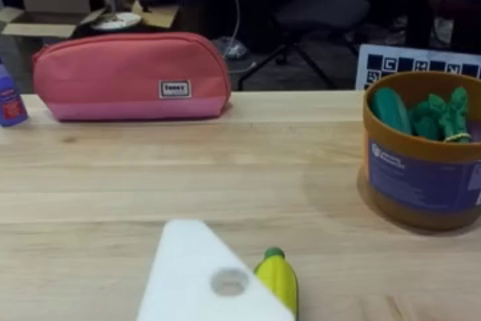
the pink pouch @ (130,77) major axis length = 24.2 centimeters
farther from lens, the pink pouch @ (130,77) or the brown bucket @ (440,155) = The pink pouch
the pink pouch @ (130,77) grip opening = 10.9 centimeters
